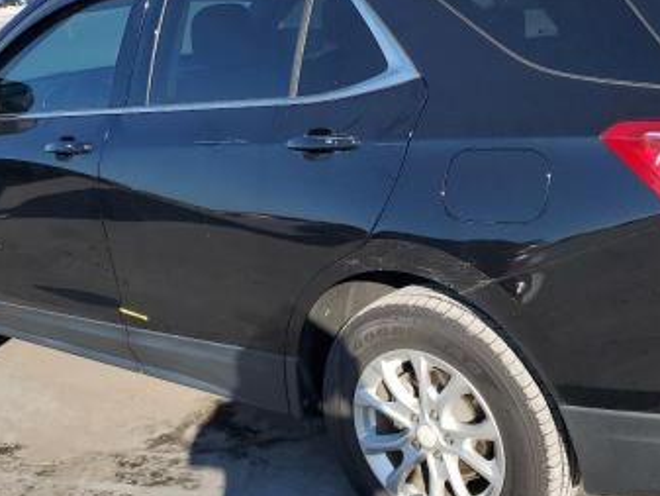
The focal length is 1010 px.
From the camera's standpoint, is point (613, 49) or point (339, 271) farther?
point (339, 271)

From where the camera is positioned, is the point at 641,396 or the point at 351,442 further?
the point at 351,442

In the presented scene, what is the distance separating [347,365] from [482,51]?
39.5 inches

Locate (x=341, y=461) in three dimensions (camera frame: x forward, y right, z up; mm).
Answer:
(3178, 38, -668)

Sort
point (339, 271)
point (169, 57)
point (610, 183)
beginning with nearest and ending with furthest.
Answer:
point (610, 183), point (339, 271), point (169, 57)

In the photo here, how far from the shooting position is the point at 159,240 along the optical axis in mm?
3460

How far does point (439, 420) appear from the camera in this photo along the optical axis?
2.86 metres

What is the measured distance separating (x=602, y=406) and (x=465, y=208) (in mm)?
614

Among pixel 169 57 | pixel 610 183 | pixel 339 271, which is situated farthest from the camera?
pixel 169 57

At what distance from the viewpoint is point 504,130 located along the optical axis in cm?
258

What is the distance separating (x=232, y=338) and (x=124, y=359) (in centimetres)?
66

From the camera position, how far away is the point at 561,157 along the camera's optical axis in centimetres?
248

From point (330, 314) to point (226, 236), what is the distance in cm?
42

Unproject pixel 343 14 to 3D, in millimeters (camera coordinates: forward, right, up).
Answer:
(3036, 42, 701)

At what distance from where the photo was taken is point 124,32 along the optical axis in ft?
12.1

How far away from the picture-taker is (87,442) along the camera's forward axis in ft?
13.1

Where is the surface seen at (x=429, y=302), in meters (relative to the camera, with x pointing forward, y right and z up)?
(2.78, 0.28, -0.15)

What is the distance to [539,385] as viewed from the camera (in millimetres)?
2652

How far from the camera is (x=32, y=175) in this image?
3908mm

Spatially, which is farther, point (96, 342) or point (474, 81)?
point (96, 342)

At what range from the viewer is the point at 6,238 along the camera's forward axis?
13.6 feet

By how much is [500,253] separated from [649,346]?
1.42 feet

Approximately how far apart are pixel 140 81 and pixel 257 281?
35.7 inches
